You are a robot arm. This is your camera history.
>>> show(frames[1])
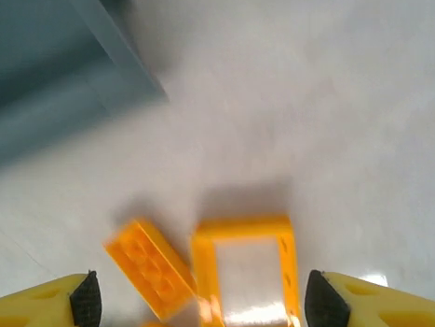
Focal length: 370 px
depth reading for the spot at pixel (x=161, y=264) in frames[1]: 245 mm
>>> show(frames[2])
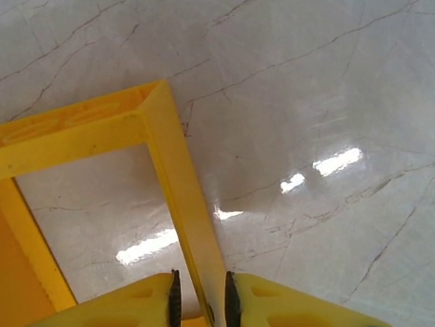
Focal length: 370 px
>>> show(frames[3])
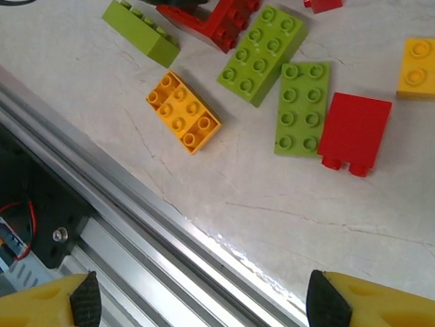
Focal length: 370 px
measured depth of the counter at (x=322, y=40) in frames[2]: 93 mm
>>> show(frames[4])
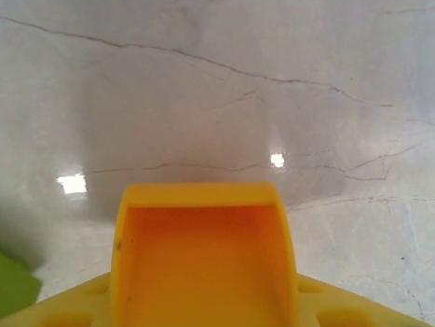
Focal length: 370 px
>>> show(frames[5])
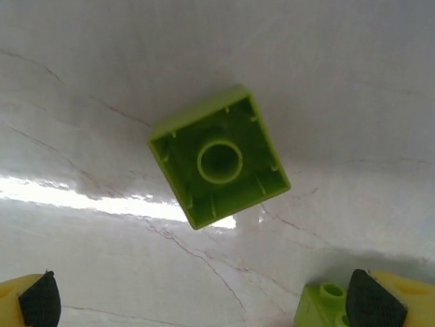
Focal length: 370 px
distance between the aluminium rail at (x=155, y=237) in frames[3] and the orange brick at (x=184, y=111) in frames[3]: 104 mm
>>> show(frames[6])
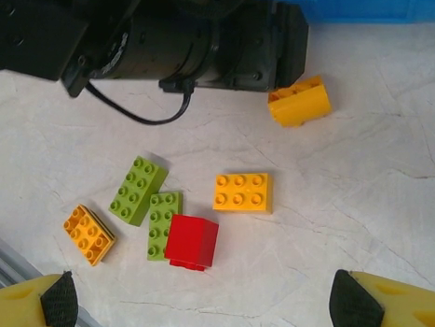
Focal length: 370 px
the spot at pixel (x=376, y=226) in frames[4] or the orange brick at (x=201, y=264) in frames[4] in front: the orange brick at (x=201, y=264) in frames[4]
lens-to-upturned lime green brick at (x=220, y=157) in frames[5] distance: 111 mm
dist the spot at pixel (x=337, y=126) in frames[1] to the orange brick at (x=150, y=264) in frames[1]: 154 mm
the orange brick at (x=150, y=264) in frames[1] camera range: 245 mm
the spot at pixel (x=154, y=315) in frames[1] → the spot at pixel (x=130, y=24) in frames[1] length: 211 mm
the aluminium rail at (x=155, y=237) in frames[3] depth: 294 mm
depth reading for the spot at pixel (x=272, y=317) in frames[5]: 152 mm
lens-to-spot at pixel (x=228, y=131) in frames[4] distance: 97 mm
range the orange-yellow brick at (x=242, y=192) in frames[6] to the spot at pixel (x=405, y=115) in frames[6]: 145 mm
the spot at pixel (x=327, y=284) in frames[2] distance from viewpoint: 124 mm
